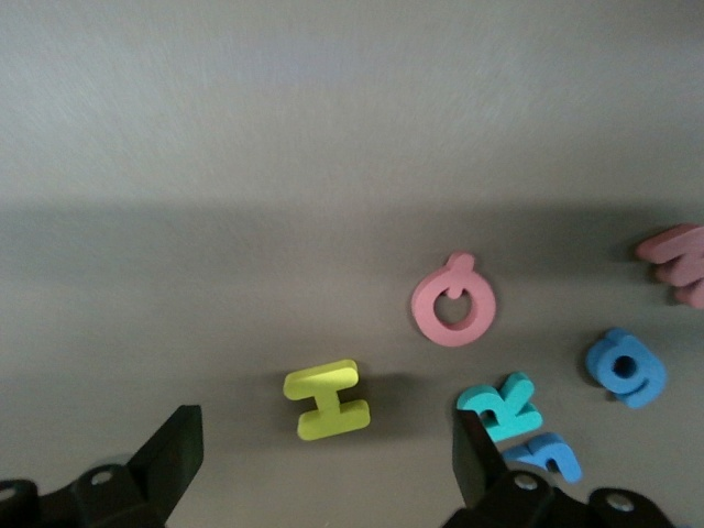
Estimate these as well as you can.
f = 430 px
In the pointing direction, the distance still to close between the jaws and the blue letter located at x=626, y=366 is 2 cm.
